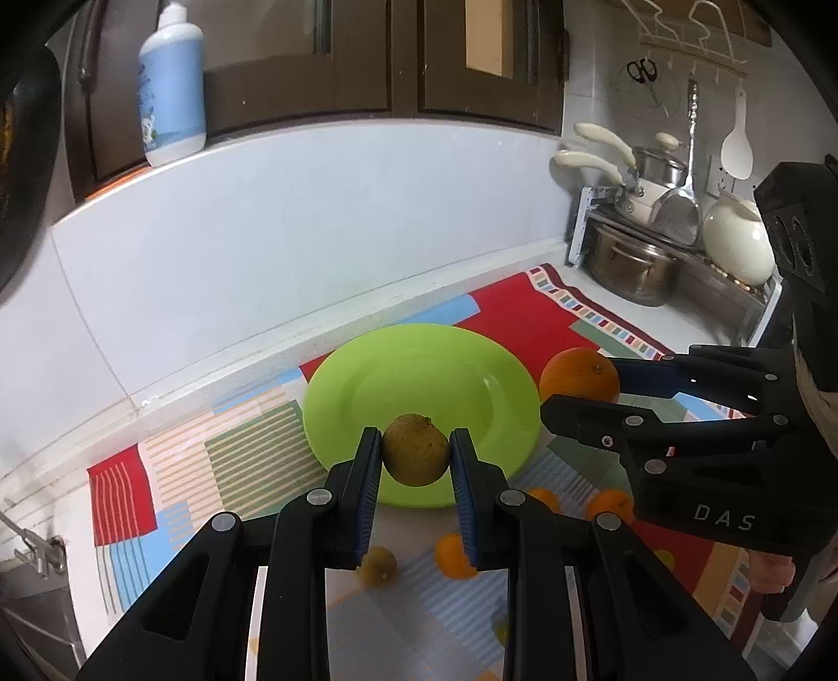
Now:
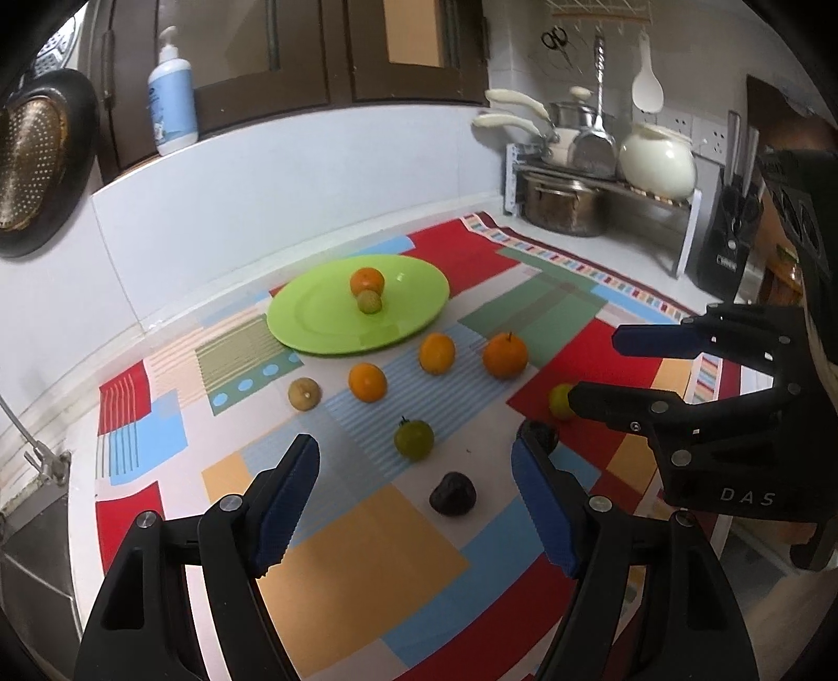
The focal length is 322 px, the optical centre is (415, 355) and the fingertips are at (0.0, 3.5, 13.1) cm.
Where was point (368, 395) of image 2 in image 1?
[458, 573]
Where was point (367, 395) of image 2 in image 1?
[456, 573]
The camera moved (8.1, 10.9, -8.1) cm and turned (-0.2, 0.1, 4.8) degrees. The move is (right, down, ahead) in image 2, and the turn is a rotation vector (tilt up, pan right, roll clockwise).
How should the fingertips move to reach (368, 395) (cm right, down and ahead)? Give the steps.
In image 1: (458, 573)
Lens distortion: too large to triangulate
Depth by eye ≈ 25.5 cm
Right of the camera = (x - centre x) * depth / focal length = (368 - 415) * 25.5 / 322 = -3.7 cm
Down from the camera = (y - centre y) * depth / focal length = (395 - 355) * 25.5 / 322 = 3.2 cm
From the fingertips = (right, down, depth) - fingertips = (-3.7, 3.2, 25.5) - (0.0, 3.5, 13.1) = (-3.7, -0.3, 12.4) cm
Would closing now pinch that exact spot? no
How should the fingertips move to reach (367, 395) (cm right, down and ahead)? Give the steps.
In image 1: (456, 573)
Lens distortion: too large to triangulate
Depth by eye ≈ 25.5 cm
Right of the camera = (x - centre x) * depth / focal length = (367 - 415) * 25.5 / 322 = -3.8 cm
Down from the camera = (y - centre y) * depth / focal length = (395 - 355) * 25.5 / 322 = 3.2 cm
From the fingertips = (right, down, depth) - fingertips = (-3.8, 3.2, 25.5) - (0.0, 3.5, 13.1) = (-3.8, -0.3, 12.4) cm
Would closing now pinch that exact spot? no
